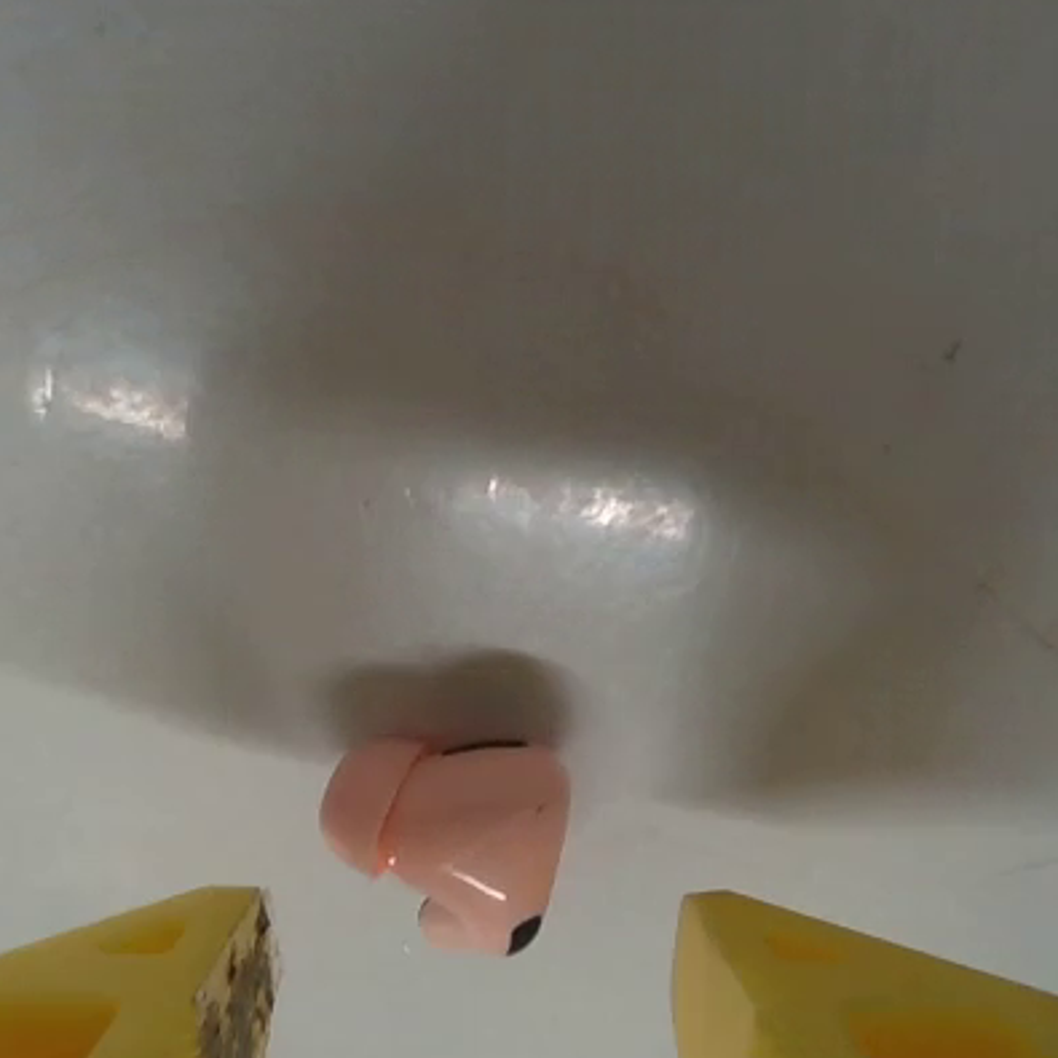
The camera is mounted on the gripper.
the small pink earbud span across (m): 0.020
sensor-to-small pink earbud distance (m): 0.088
